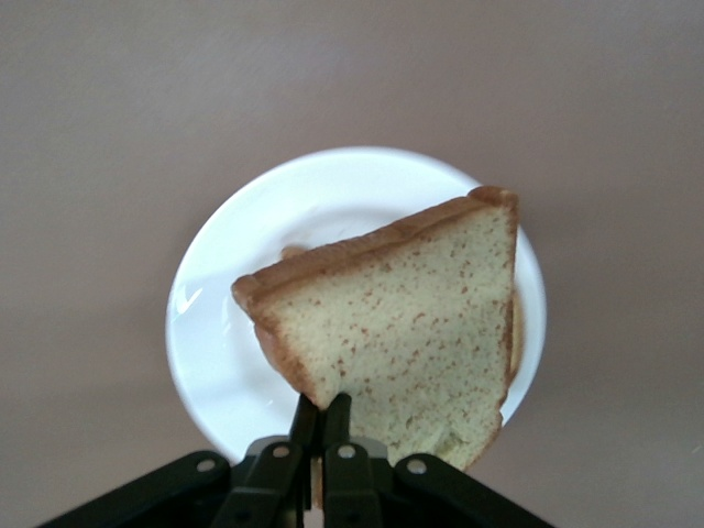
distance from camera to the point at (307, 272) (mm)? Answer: 137 mm.
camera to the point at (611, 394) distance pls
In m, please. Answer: 0.314 m.
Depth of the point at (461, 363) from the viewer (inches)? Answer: 6.7 in.
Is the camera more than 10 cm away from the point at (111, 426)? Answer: Yep.
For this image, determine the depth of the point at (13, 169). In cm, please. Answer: 25.1 cm.
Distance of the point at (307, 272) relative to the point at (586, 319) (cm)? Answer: 24.2 cm.
